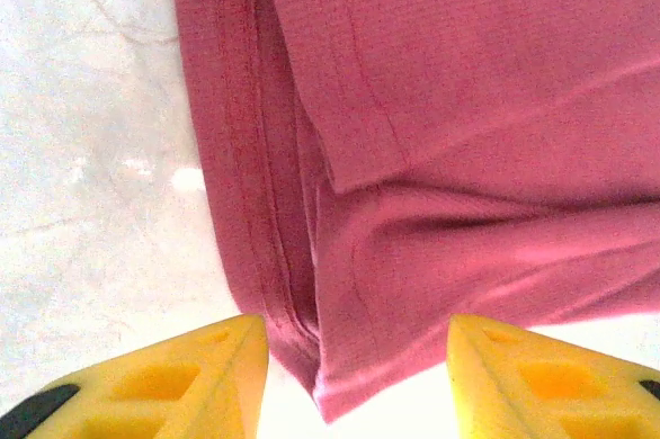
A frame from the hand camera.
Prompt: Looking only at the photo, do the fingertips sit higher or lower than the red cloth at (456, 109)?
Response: Lower

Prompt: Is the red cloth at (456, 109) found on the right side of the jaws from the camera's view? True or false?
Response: True

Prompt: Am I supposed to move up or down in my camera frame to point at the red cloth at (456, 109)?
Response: up

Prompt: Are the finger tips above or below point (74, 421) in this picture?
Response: Above

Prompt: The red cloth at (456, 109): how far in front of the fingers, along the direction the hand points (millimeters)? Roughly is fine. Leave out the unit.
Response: 51

